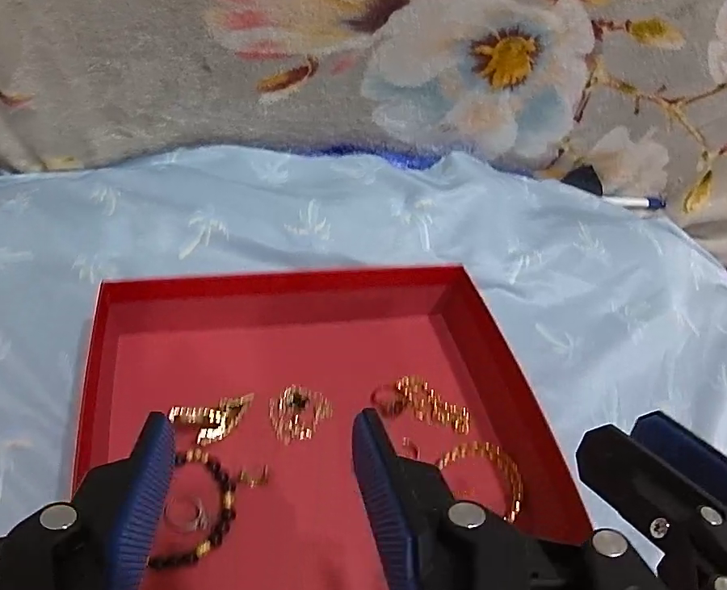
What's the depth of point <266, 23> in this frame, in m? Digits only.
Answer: 0.356
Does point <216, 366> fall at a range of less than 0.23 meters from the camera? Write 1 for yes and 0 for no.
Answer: 0
